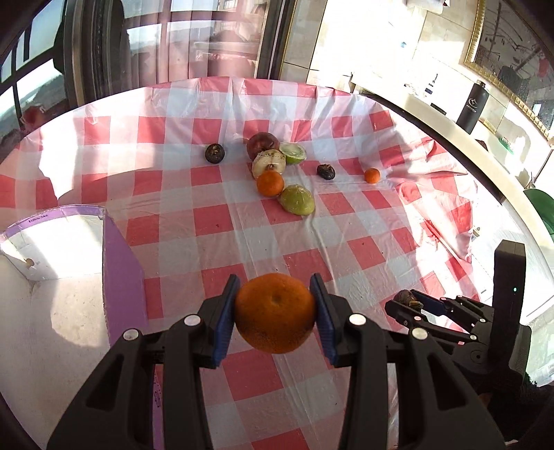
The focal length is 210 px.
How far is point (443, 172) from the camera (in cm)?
34.5
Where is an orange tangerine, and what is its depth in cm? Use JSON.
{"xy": [275, 313], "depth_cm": 8.7}
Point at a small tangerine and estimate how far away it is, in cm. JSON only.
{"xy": [372, 176], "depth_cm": 44.7}
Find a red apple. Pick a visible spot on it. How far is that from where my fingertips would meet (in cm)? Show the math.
Where the fingertips would meet: at (275, 283), depth ≈ 13.1 cm
Red apple: at (262, 143), depth ≈ 38.3 cm
Ahead = object depth - fingertip depth = 38.3 - 13.1 = 25.2 cm
Right of the fingertips ≈ -2.5 cm
Down from the fingertips ≈ -19.5 cm
Straight-line distance = √(ahead² + right² + down²) = √(25.2² + (-2.5)² + (-19.5)²) = 32.0 cm
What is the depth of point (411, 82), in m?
0.633
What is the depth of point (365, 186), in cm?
45.3
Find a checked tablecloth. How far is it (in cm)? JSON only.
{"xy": [215, 222], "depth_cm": 31.5}
